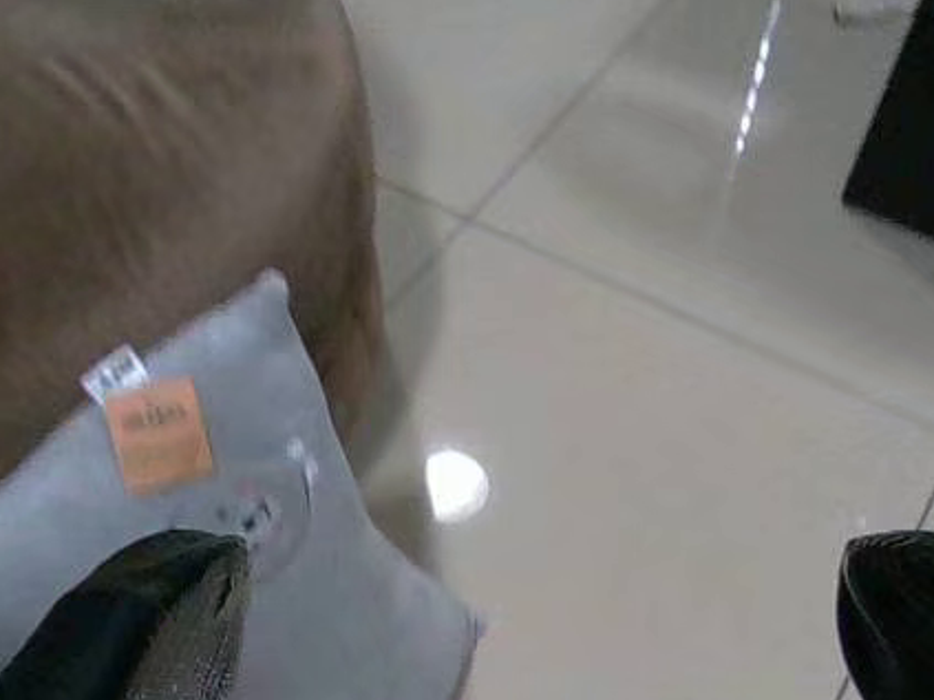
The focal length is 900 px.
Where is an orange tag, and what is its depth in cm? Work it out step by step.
Pixel: (155, 418)
Edges: (146, 384), (172, 484)
Size in the image = sqrt((172 - 146)**2 + (484 - 384)**2) = 103 px
Actual size ~ 5.0 cm
Depth = focal length * actual size / size in the image = 900 * 5.0 / 103 = 43.7 cm
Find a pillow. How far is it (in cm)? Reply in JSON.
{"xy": [356, 650], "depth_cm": 57.2}
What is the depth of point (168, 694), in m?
0.078
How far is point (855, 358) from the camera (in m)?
0.907
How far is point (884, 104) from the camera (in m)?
0.902
